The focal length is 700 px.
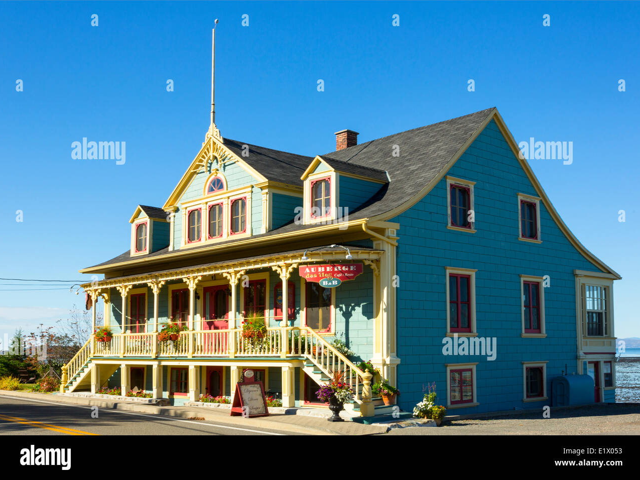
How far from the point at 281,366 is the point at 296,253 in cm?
352

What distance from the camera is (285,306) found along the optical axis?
20.8 metres

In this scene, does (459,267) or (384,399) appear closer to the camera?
(384,399)

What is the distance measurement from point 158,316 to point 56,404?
5432 mm

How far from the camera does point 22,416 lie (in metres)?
19.9

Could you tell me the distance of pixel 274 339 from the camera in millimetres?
20971

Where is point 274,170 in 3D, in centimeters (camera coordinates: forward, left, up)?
(2578, 167, 257)

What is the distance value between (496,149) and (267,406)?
12.0 m

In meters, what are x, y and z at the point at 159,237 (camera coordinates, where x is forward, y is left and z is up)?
(30.42, 6.99, 0.10)

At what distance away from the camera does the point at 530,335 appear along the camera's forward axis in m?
24.5

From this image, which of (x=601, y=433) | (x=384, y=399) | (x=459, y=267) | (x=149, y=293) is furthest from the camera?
(x=149, y=293)

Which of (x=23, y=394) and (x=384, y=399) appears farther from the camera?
(x=23, y=394)

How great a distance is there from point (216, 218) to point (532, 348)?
41.1 feet

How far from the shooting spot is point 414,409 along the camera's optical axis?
61.8 ft

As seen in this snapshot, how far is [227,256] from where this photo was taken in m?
25.4

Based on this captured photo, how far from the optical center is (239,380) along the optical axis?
2266 cm

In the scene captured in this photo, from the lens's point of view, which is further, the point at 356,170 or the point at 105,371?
the point at 105,371

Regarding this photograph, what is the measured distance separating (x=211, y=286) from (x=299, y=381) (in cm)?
641

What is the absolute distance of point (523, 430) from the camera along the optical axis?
16476 millimetres

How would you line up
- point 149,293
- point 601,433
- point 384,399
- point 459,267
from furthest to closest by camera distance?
point 149,293
point 459,267
point 384,399
point 601,433

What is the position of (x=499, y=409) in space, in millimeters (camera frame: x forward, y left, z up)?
(22974, -5897, -5591)

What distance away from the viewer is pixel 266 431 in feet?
54.3

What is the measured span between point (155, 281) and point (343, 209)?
28.5 ft
